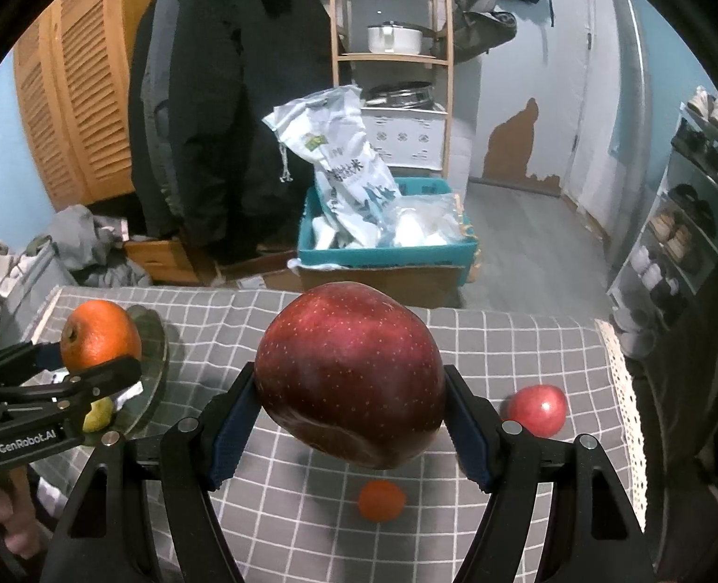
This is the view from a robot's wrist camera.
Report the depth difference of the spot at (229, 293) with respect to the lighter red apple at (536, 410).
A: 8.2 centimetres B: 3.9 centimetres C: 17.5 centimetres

C

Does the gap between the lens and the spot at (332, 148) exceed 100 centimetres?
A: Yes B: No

B

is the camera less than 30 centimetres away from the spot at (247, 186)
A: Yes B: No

B

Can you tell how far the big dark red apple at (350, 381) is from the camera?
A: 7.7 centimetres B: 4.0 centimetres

A

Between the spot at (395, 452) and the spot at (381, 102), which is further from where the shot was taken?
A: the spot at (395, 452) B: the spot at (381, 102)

B

